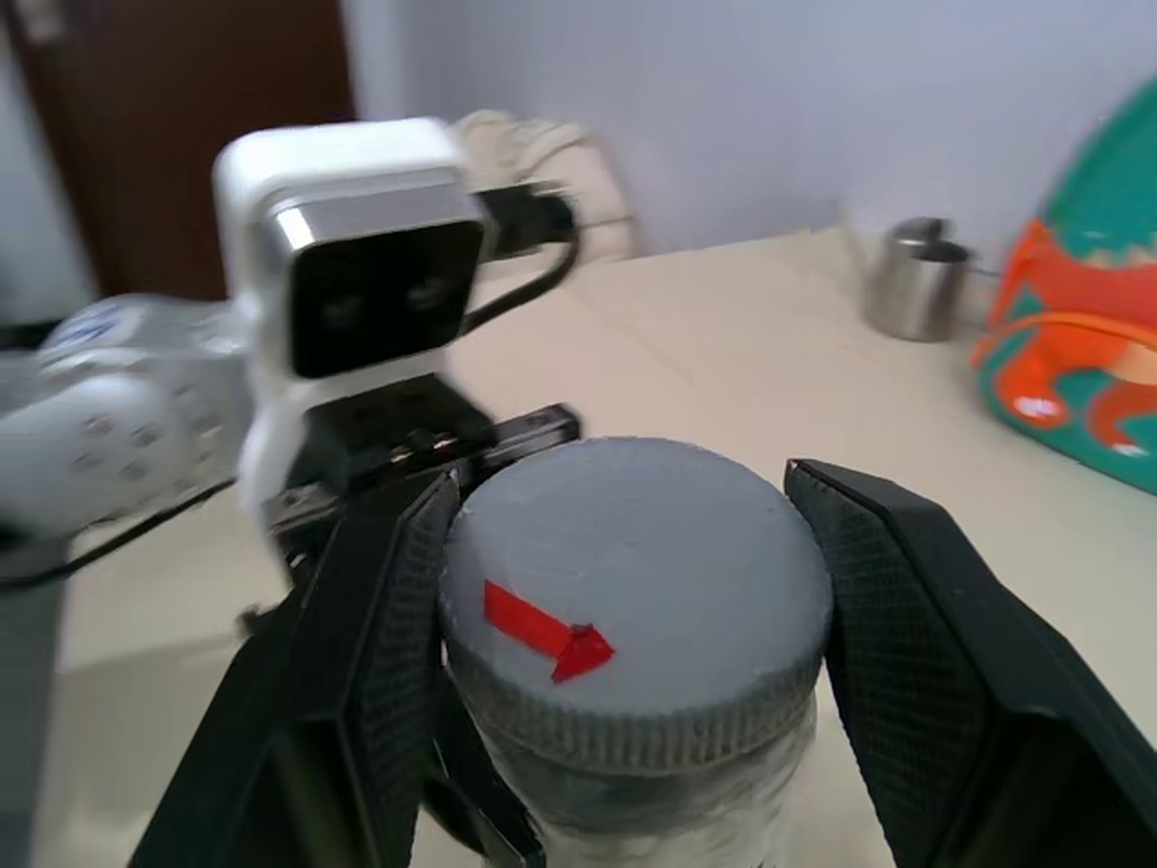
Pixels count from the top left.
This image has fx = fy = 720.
What gripper opening do I need for the lid near (633,581)? Tell me briefly. A gripper closing on the lid near (633,581) needs an opening of about 4.4 centimeters.
